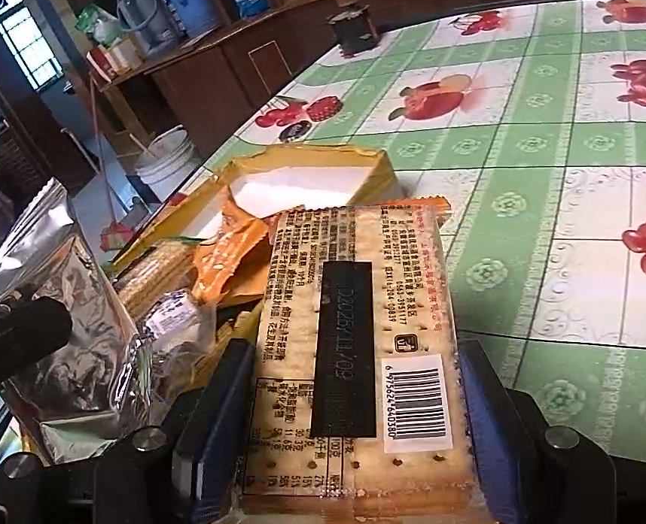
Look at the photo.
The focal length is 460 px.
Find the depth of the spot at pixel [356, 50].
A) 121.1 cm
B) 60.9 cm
B
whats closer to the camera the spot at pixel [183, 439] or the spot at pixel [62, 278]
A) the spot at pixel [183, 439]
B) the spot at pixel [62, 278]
A
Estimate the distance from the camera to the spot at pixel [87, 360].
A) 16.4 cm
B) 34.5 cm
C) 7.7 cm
A
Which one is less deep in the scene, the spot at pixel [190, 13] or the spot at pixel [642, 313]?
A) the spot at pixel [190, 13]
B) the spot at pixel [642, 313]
B
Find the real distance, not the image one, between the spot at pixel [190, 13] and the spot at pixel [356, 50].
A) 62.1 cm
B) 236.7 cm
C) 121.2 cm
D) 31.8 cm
C
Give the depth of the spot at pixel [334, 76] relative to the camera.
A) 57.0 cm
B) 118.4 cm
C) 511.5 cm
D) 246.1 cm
A
